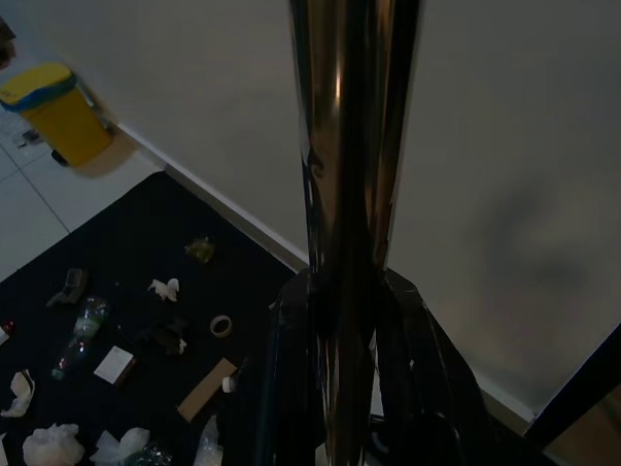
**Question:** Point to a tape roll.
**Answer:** [220, 326]

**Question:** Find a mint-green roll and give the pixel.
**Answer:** Mint-green roll not visible

